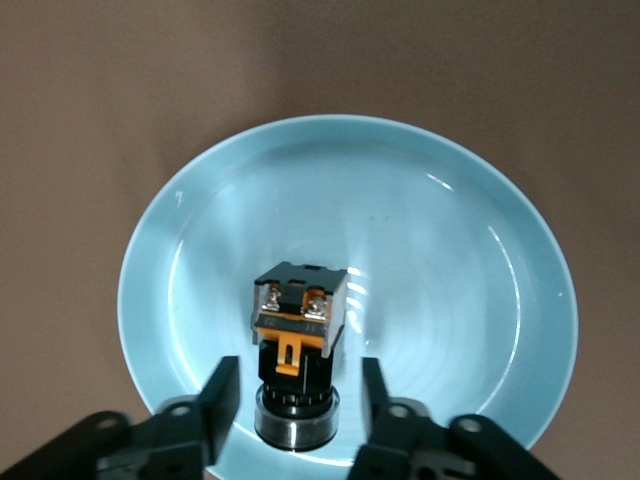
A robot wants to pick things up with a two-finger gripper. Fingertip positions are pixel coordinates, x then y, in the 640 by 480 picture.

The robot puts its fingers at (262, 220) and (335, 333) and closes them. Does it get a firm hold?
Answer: No

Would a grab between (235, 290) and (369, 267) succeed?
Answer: Yes

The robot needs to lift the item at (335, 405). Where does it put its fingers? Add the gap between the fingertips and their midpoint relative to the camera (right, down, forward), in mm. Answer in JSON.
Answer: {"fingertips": [[241, 329], [362, 339]], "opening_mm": 50, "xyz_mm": [-9, 37, 160]}

